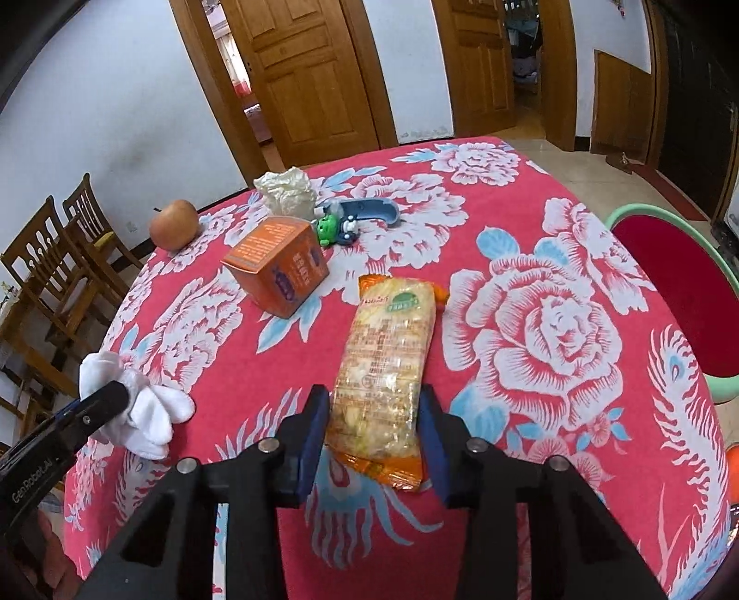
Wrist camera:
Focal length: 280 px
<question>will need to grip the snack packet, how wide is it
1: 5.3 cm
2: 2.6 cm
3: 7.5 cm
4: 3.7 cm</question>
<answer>4</answer>
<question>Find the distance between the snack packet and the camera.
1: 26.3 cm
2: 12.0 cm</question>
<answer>2</answer>
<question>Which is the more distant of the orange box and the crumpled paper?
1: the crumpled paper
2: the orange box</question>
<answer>1</answer>
